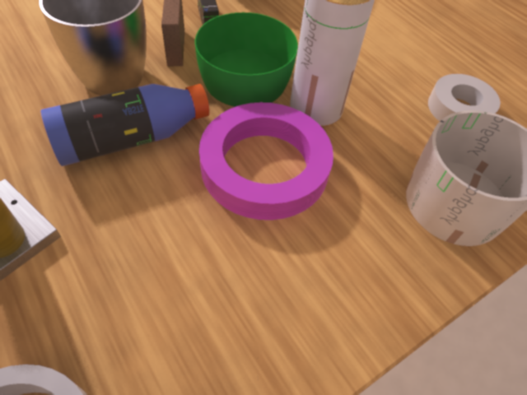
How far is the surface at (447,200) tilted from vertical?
About 1°

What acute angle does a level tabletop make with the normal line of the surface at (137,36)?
About 4°

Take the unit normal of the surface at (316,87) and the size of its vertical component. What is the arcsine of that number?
About 0°

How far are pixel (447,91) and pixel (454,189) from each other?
About 16.8 cm

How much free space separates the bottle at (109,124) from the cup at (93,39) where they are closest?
About 2.8 cm

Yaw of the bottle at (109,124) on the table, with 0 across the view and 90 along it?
About 24°

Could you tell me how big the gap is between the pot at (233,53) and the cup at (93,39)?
About 4.5 cm

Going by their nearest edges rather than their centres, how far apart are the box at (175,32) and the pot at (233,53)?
About 1.9 cm

